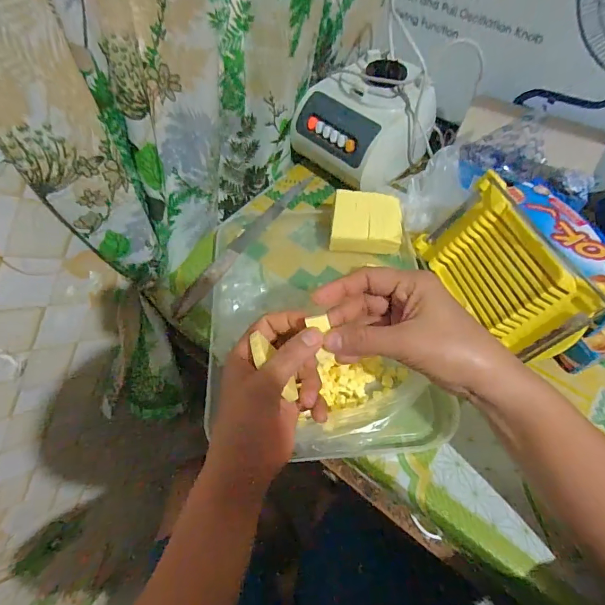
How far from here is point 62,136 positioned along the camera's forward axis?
259 millimetres

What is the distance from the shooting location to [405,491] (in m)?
0.359

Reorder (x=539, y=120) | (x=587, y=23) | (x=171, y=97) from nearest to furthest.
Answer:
(x=171, y=97) < (x=587, y=23) < (x=539, y=120)

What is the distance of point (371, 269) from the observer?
284 millimetres

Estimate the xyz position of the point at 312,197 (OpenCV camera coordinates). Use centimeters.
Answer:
(1.4, -15.0, 57.3)

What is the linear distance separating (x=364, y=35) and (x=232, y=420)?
1.863 feet

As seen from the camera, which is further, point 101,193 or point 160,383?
point 160,383

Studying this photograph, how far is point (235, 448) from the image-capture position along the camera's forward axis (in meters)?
0.267

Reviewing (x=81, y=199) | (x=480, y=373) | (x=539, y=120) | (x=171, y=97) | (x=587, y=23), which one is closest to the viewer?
(x=480, y=373)

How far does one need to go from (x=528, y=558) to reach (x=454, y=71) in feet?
1.887

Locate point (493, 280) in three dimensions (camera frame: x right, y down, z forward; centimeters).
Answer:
(20.0, -2.3, 41.4)

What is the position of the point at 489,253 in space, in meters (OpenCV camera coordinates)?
(0.200, -0.052, 0.425)

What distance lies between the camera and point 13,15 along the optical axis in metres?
0.212

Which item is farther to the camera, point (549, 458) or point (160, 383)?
point (160, 383)

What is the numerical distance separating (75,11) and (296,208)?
356 mm

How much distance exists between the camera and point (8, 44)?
0.217 meters

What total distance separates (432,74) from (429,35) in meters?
0.047

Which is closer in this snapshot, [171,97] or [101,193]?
[101,193]

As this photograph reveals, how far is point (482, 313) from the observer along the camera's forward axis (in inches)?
16.18

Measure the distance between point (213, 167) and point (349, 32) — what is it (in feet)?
1.040

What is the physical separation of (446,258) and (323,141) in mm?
227

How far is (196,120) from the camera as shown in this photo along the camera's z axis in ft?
1.178

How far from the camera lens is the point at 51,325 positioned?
41.7 centimetres
